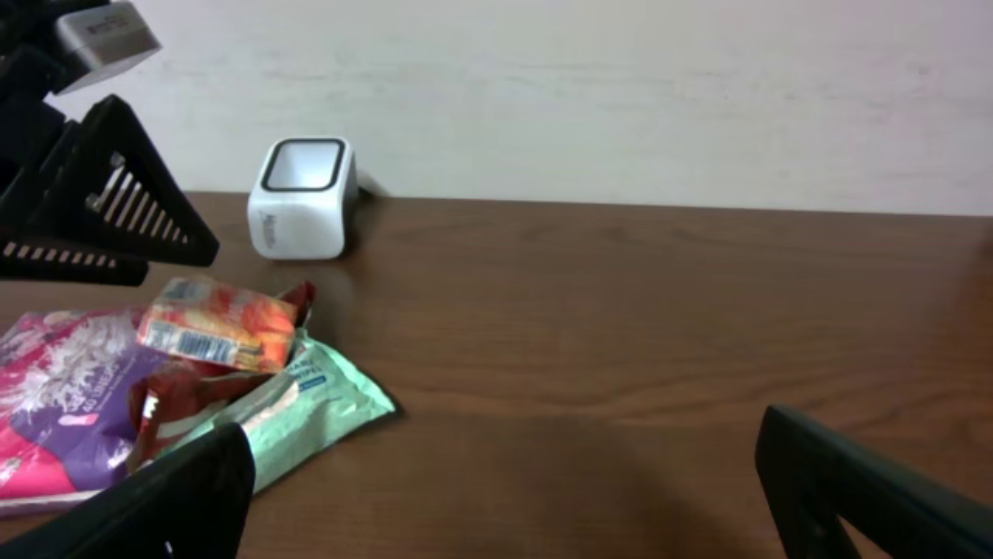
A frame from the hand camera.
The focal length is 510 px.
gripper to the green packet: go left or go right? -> left
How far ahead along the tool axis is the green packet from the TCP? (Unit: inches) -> 5.9
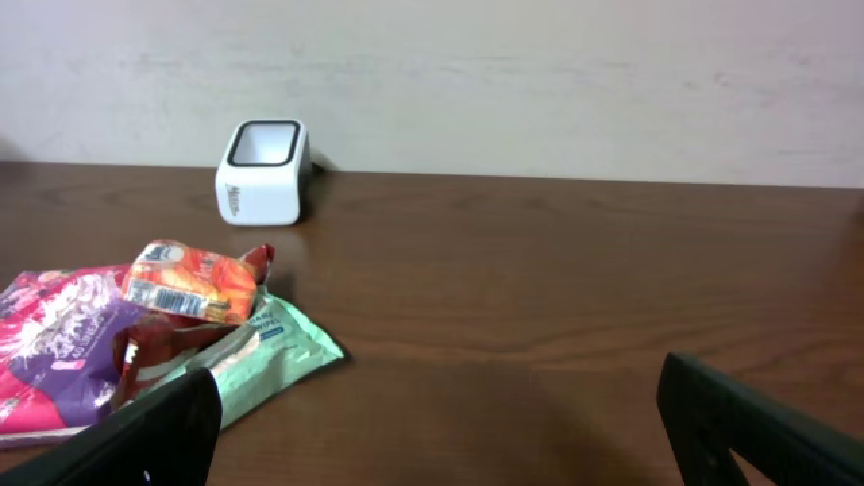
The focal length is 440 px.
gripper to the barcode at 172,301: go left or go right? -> left
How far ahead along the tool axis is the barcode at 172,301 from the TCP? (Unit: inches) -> 5.8
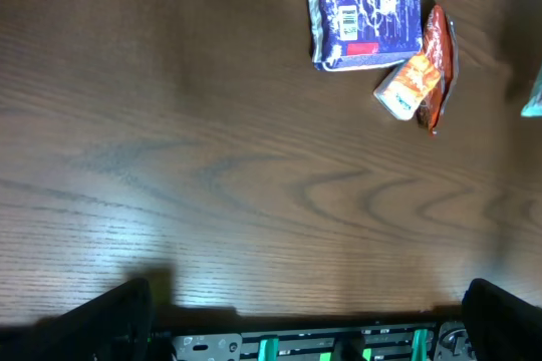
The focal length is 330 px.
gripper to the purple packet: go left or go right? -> right
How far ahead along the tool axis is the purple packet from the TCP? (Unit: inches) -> 12.3
